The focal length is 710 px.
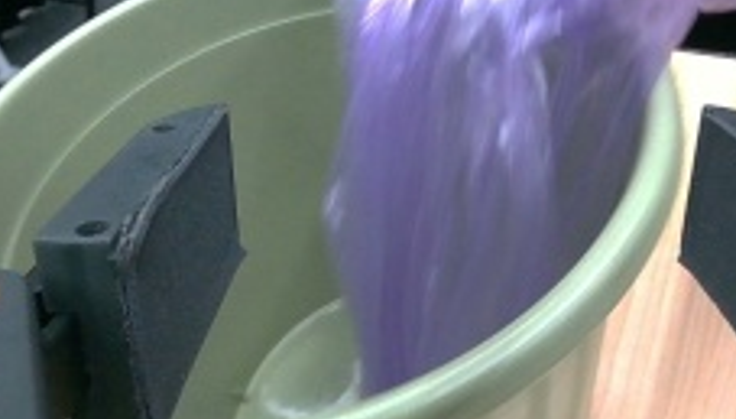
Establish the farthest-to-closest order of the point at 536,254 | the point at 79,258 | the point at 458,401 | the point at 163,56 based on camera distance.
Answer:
the point at 163,56 > the point at 536,254 > the point at 458,401 > the point at 79,258

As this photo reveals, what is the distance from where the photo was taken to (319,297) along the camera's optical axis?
375 millimetres

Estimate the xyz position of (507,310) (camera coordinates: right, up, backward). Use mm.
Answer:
(36, -26, -182)

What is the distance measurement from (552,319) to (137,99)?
0.206m

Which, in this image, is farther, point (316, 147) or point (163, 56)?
point (316, 147)

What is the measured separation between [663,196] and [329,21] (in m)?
0.187

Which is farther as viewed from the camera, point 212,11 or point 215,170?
point 212,11

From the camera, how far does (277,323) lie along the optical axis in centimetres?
36.7

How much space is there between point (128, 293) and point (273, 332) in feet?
0.982

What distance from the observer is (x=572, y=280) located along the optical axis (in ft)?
0.466

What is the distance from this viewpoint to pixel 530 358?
13.6 cm

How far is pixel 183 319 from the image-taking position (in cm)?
8.7

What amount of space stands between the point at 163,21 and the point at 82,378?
235mm

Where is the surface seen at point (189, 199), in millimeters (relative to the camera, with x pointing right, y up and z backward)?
(-22, 1, -87)

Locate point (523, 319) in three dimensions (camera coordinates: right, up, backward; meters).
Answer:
(0.031, -0.021, -0.139)

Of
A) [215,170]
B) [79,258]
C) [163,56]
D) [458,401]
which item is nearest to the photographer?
[79,258]

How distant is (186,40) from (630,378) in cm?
25.3

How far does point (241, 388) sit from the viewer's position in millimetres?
354

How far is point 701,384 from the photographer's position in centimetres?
32.4

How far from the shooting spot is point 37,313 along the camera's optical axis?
69 mm

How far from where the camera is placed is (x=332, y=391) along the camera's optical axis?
13.58 inches

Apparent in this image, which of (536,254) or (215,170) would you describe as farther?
(536,254)
